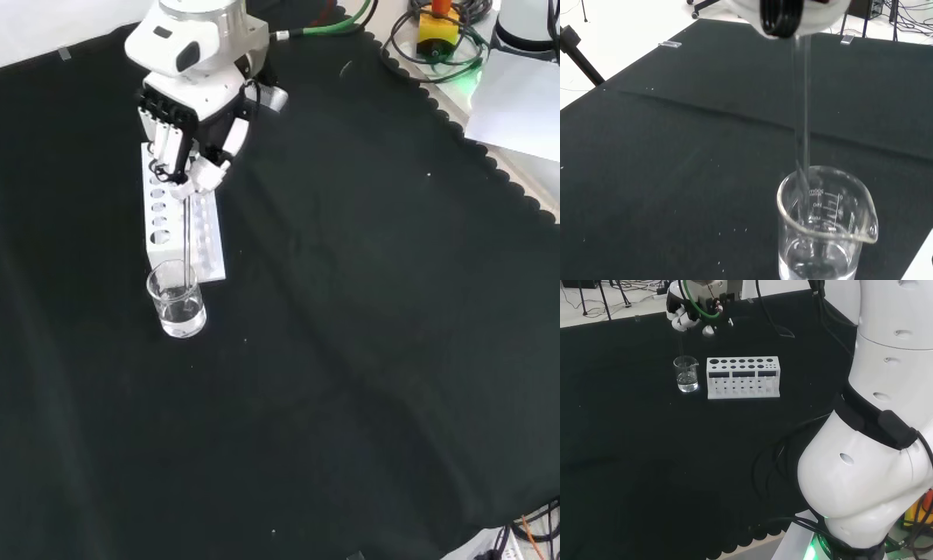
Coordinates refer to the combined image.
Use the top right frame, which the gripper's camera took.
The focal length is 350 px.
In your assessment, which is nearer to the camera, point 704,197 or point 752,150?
point 704,197

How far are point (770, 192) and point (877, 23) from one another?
8.622 feet

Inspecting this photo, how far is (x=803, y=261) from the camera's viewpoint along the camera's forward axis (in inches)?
10.55

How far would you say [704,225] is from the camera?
0.362 meters

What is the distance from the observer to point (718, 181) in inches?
16.18

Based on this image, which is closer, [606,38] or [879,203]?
[879,203]

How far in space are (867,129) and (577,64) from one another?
1.577 feet

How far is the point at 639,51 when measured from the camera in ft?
8.415

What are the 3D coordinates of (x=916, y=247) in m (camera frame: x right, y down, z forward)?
(0.154, 0.098, 0.330)

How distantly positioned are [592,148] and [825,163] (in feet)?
0.984

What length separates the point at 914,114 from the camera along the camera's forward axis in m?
0.491

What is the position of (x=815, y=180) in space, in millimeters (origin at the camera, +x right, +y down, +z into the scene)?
(54, 32, 286)

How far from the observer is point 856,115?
1.633 ft

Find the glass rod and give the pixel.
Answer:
(801, 111)

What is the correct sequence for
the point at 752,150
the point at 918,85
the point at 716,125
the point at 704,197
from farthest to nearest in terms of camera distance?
1. the point at 918,85
2. the point at 716,125
3. the point at 752,150
4. the point at 704,197

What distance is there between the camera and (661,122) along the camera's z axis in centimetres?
50.9

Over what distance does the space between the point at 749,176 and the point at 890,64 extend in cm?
35.0

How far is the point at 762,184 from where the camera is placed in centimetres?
40.3
